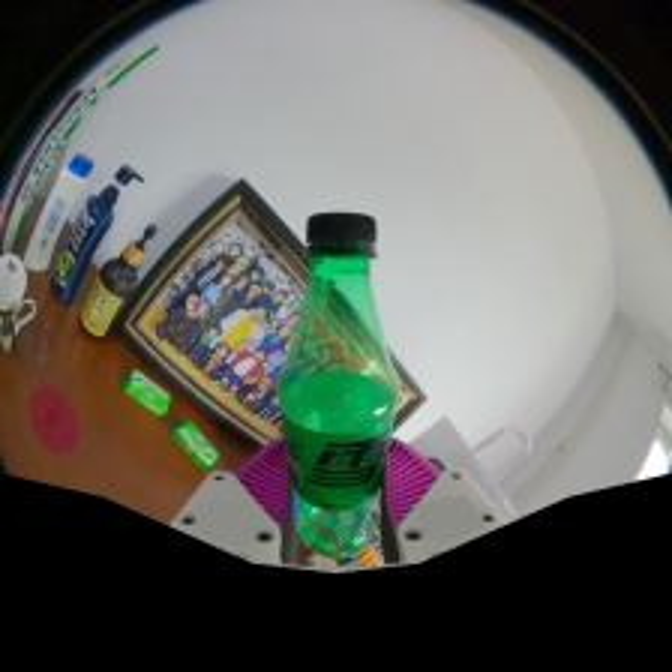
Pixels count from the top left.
> Guess how far the point at (481, 136) is from the lens.
A: 44.5 cm
B: 70.6 cm
A
> How far away does the point at (187, 469) sit from the point where this was shot?
A: 22.0 cm
B: 31.5 cm
B
> Depth to the point at (340, 433), please.
A: 5.9 cm
B: 9.2 cm
B
> Check: the point at (448, 208) nearer than 40 cm to camera?
A: Yes
B: No
B
> Farther one, the point at (421, 211) or the point at (499, 295)?
A: the point at (499, 295)
B: the point at (421, 211)
A
> What distance separates the point at (310, 115) from the camera?
A: 37.1 cm
B: 17.6 cm
A
